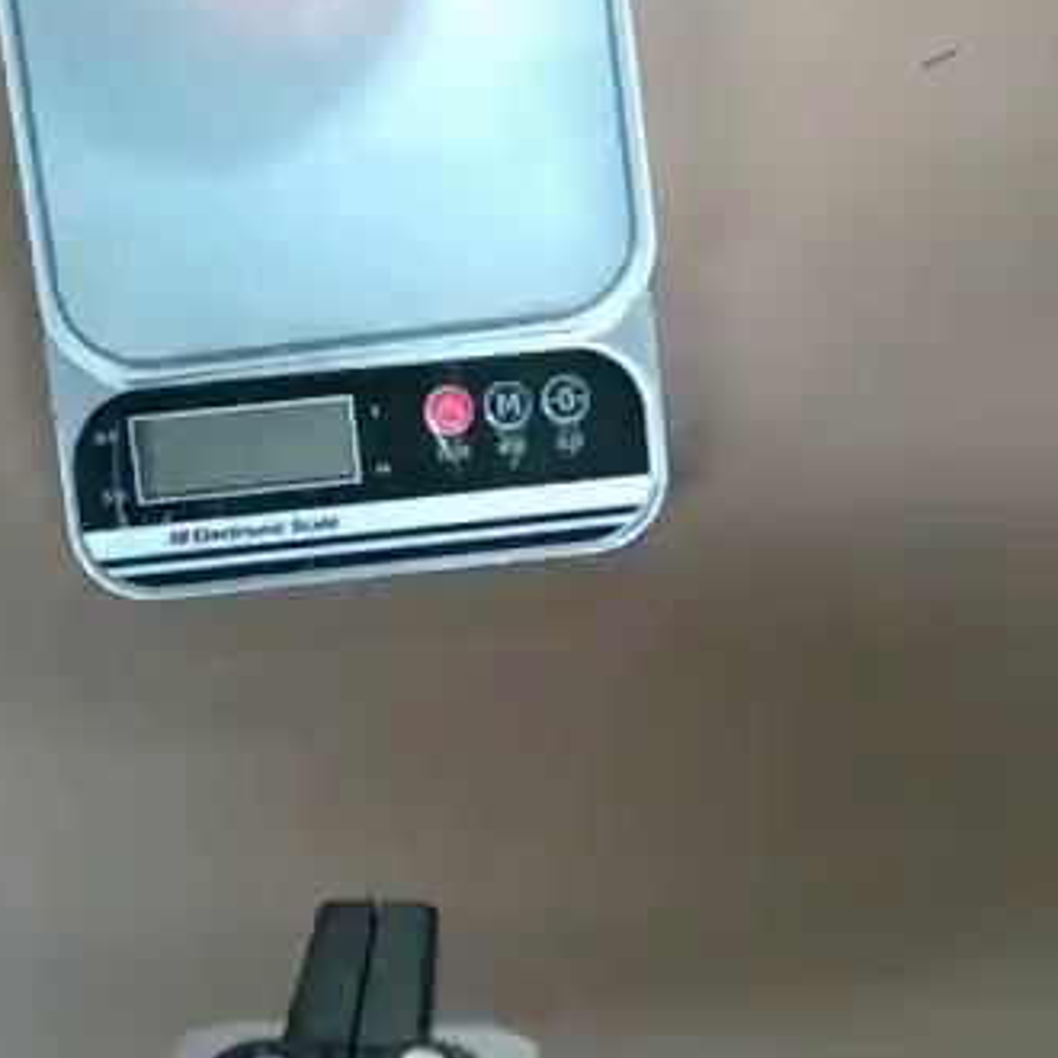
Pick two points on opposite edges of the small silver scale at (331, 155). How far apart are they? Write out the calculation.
Real span ≈ 14.3 cm
Edge pixels: (23, 194), (641, 128)
Span in the image = √((641 − 23)² + (194 − 128)²) = 622 px
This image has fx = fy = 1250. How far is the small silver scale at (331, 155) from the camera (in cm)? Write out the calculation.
Distance from the camera = focal length × real span ÷ span in the image = 1250 × 14.3 ÷ 622 = 28.7 cm
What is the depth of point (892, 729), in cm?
34.3
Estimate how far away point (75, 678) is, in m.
0.33
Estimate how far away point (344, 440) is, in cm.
30.5
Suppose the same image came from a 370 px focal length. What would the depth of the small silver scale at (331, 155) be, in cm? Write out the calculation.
Distance from the camera = focal length × real span ÷ span in the image = 370 × 14.3 ÷ 622 = 8.5 cm
